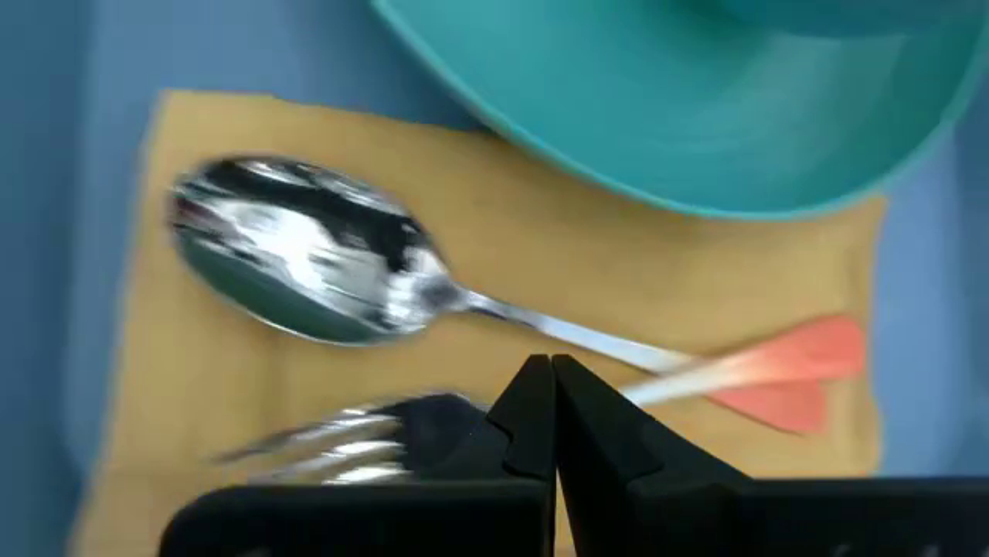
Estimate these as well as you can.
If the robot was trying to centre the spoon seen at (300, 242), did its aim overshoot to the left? no
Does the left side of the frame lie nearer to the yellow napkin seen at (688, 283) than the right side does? no
